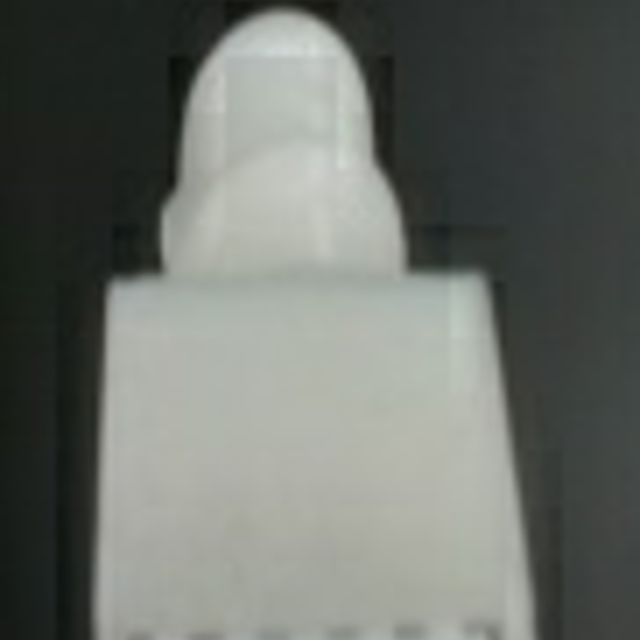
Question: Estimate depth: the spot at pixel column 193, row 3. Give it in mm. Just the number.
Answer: 193

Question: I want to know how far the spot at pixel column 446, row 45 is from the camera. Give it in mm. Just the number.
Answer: 198

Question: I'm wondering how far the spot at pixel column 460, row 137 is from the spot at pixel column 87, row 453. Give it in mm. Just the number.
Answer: 71

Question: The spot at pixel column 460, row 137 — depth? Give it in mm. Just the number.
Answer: 196

